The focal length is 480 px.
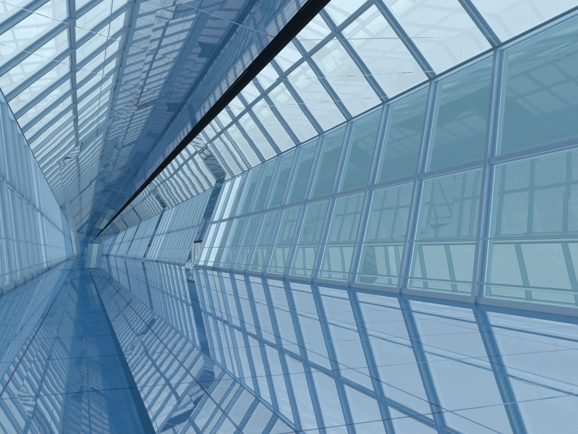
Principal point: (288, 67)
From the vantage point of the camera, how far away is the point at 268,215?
35.2 meters

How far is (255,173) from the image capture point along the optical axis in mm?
40739

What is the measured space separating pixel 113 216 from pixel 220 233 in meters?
23.9

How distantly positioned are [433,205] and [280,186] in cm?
1485

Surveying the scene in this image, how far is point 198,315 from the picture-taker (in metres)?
5.67

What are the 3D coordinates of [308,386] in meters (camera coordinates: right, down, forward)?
(0.11, 1.79, 2.69)

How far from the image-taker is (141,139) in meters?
13.9

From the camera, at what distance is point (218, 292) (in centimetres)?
898

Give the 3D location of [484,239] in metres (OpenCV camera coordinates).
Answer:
(3.16, 2.79, 7.76)

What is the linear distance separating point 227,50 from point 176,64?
1365mm

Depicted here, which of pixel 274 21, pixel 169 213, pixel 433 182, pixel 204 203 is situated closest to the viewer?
pixel 274 21

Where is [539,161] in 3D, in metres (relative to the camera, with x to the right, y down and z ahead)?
(25.94, 9.65, 49.40)

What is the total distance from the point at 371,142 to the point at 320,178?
697 centimetres

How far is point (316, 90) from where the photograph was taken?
10089 mm

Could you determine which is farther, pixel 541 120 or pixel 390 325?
pixel 541 120

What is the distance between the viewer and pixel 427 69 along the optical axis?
32.9 feet

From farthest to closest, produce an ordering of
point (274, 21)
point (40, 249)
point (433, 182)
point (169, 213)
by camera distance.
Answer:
point (433, 182) > point (169, 213) > point (40, 249) > point (274, 21)

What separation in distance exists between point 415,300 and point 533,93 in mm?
50818

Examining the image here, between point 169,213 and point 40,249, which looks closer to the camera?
point 40,249

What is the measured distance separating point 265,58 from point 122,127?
6865mm

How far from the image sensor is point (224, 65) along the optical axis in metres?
8.02

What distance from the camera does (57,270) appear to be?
18.9 metres

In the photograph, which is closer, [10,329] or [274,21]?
[10,329]
